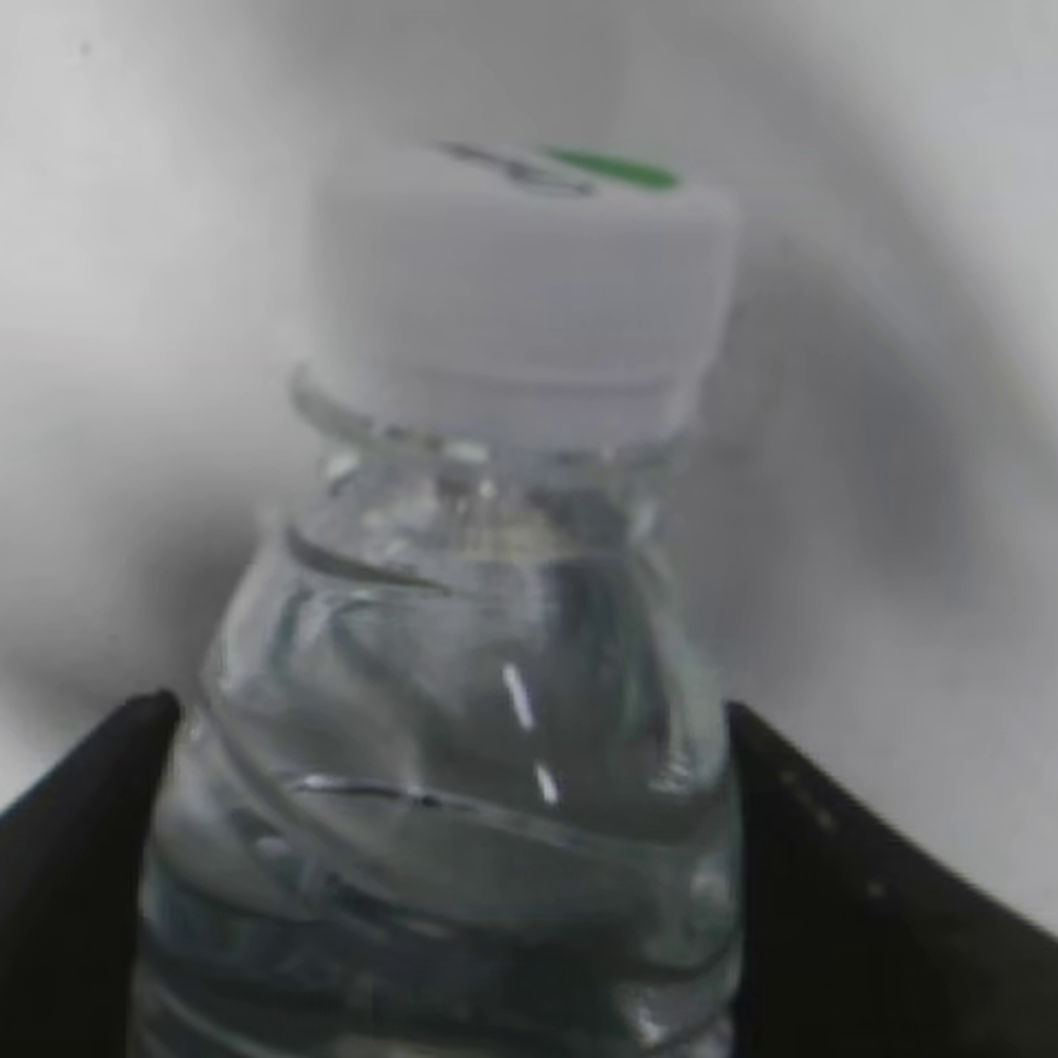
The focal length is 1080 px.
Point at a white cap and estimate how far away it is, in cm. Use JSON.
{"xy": [523, 298], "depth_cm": 11.5}
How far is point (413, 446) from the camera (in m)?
0.121
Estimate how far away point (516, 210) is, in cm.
11.2
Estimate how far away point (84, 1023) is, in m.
0.090
